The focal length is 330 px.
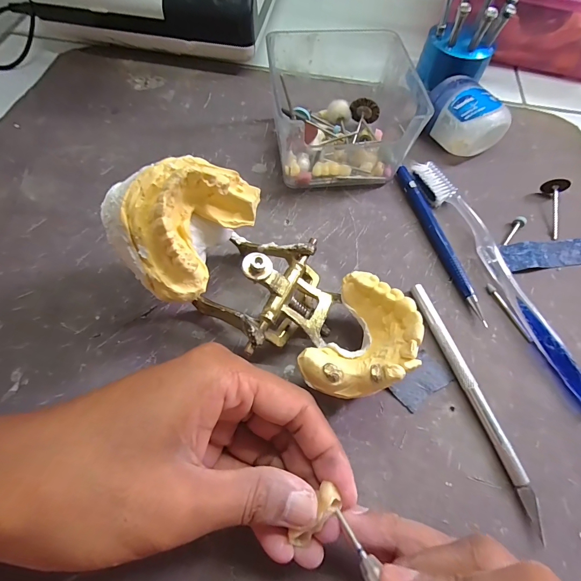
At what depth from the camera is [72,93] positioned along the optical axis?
11.36 inches

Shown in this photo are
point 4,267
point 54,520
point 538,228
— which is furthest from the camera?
point 538,228

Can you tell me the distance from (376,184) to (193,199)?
15.4cm

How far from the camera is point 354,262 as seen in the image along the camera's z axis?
0.22 m

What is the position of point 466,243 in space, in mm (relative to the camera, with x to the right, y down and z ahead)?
(123, -33, 234)

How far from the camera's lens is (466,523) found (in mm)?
162

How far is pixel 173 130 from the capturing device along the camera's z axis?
271 mm

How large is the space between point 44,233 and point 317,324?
0.626ft

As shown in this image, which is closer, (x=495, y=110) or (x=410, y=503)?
(x=410, y=503)

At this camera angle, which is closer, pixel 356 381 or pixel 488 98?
pixel 356 381

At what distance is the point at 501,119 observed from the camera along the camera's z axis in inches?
9.87

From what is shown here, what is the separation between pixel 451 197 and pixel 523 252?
6.2cm

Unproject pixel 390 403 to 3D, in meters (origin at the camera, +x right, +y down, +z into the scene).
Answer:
(0.056, 0.063, 0.185)

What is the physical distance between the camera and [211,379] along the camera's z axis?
0.419 feet

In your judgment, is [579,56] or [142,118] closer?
[142,118]

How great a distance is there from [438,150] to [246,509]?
283 millimetres

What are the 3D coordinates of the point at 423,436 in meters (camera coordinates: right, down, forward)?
(0.071, 0.078, 0.178)

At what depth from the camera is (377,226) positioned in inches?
9.40

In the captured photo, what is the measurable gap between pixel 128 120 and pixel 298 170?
156mm

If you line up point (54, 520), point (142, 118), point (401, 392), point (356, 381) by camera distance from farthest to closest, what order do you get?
point (142, 118) → point (401, 392) → point (356, 381) → point (54, 520)

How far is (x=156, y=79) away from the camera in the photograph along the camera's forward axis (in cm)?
30.1

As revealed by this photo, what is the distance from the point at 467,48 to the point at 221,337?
311 millimetres

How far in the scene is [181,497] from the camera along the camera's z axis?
0.360 ft
